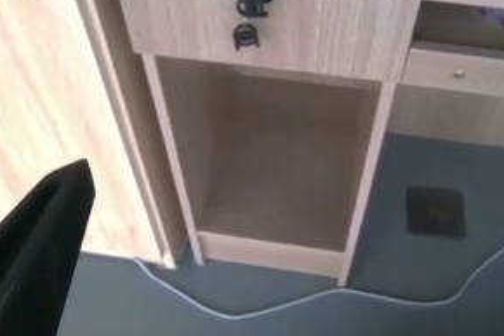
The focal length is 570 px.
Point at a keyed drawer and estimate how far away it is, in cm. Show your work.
Pixel: (325, 32)
Edges: (123, 11), (409, 40)
Size in the image = √((409 - 123)² + (40 - 11)²) = 287 px
Actual size ≈ 28.2 cm
Depth = focal length · actual size / size in the image = 570 · 28.2 / 287 = 56.0 cm
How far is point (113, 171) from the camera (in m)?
0.796
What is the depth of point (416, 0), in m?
0.506
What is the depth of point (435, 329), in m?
1.019
